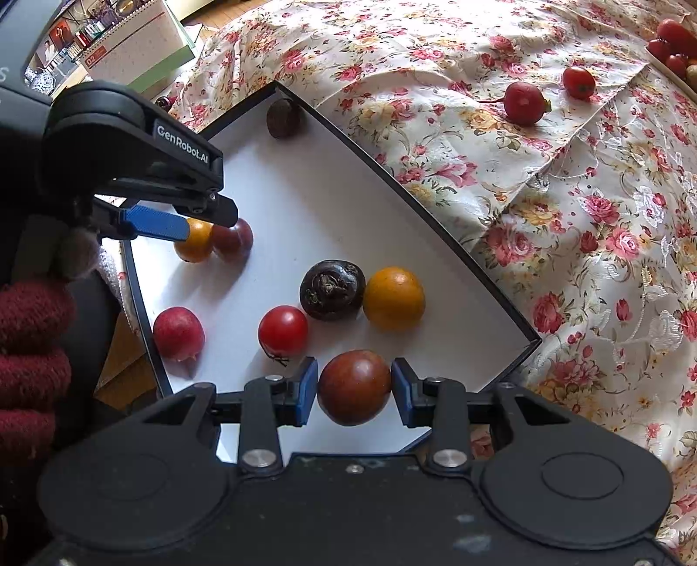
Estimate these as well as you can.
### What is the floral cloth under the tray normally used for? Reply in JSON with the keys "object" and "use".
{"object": "floral cloth", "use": "covering and protecting a surface such as a table"}

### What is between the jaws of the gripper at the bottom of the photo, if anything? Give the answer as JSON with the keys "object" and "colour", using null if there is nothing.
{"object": "round, smooth fruit", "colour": "dark reddish-brown"}

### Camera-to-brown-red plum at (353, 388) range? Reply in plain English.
Approximately 115 millimeters.

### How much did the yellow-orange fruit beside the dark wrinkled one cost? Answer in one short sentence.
The photo doesn't show what it cost, so I can't tell.

